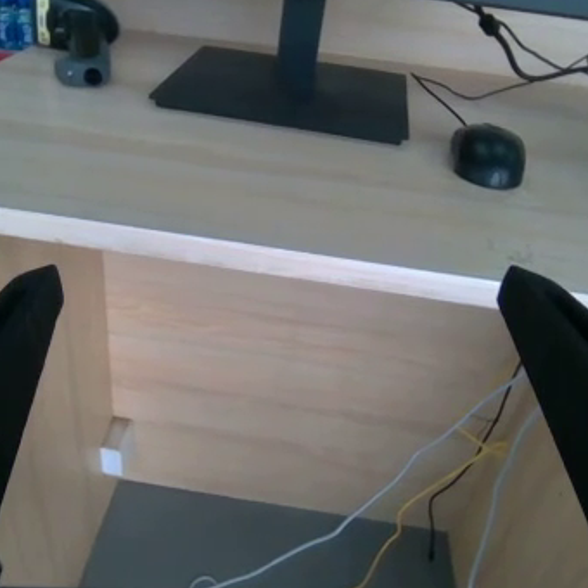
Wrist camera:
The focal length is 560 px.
Which direction of camera yaw, left or right, would take the black mouse farther from the middle of the image?
left
With the least rotation, the arm should get the black mouse off the edge of the image. Should the camera yaw right or left?
left
